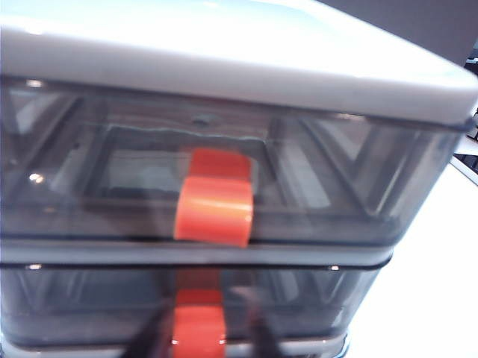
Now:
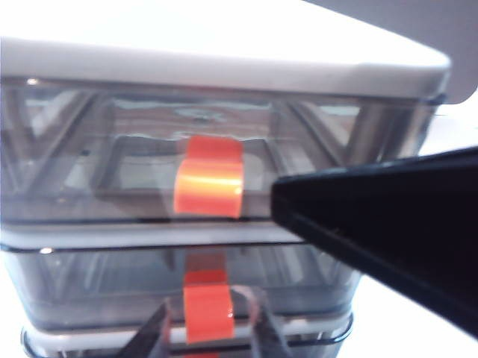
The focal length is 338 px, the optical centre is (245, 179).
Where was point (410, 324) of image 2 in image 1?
[401, 328]
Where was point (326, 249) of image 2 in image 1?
moved
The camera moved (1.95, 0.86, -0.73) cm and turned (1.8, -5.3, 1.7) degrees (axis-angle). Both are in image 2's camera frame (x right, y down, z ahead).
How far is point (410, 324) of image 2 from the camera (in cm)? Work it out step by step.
Match in image 1: (401, 328)
Lens distortion: small
Corrected for the turn = (401, 328) rotated by (-1.8, 5.3, -1.7) degrees = (448, 343)
Disparity in x = 448 - 410 = 38 px
Pixels from centre = 448 - 245 = 203 px
Depth = (focal length * move right - pixels from centre * move ahead) / disparity = (338 * 1.95 - 203 * (-0.73)) / 38 = (659.1 - (-148.19)) / 38 = 807.29 / 38 = 21.2 cm
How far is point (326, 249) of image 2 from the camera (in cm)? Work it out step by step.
Match in image 1: it moved, so can't triangulate
Depth by eye ~ 8.2 cm
